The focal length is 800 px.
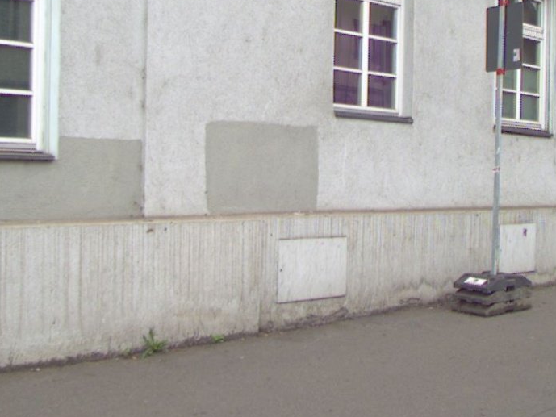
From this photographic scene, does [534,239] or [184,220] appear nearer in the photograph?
[184,220]

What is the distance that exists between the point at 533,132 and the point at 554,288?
69.0 inches

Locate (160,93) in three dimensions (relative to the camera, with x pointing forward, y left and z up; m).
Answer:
(6.08, 0.90, 0.85)

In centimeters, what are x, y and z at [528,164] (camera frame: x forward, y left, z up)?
(935, -293, 49)

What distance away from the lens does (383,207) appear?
25.1 ft

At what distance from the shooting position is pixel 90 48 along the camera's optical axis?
18.8ft

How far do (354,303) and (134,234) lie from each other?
240 cm

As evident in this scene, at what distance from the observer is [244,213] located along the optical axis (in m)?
6.54

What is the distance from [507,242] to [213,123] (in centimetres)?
407

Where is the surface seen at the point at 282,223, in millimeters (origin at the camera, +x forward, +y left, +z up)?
(6777, -38, -125)

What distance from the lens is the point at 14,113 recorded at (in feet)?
18.0

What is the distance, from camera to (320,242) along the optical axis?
7.05 meters

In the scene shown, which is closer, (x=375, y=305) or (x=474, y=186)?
(x=375, y=305)

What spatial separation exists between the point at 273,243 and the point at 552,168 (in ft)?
14.9

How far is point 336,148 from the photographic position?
7294 mm

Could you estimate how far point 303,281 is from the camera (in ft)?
22.8

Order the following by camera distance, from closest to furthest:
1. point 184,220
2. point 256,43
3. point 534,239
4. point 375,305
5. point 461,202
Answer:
point 184,220
point 256,43
point 375,305
point 461,202
point 534,239

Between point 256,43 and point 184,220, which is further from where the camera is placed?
point 256,43

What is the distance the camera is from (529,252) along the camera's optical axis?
9182 mm

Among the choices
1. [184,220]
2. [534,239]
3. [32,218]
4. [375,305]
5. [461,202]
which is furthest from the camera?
[534,239]

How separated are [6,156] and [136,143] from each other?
0.99 meters

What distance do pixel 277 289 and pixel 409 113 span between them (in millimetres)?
2384

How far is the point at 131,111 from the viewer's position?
19.6ft
